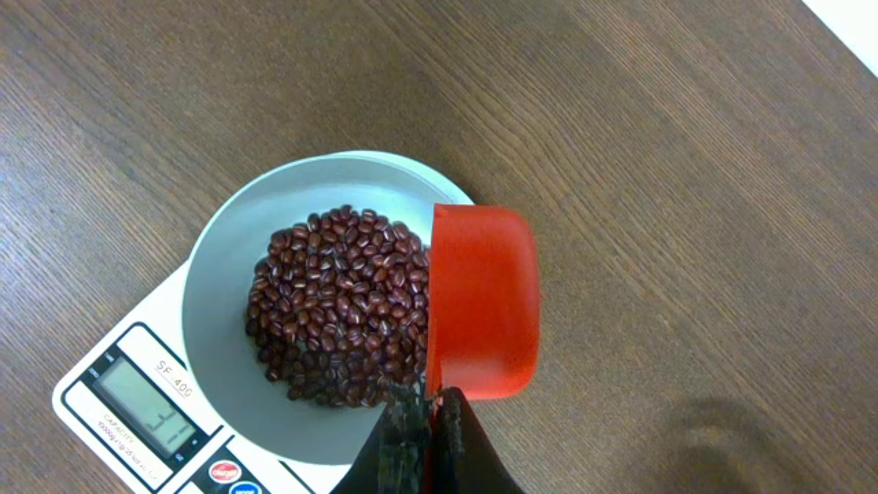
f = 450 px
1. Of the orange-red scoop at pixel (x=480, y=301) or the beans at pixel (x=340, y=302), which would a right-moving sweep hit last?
the orange-red scoop
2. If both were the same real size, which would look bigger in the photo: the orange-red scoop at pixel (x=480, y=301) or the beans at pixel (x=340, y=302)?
the orange-red scoop
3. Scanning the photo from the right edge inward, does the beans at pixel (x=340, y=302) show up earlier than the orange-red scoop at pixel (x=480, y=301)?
no
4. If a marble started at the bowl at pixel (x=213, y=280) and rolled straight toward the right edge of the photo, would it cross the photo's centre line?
yes
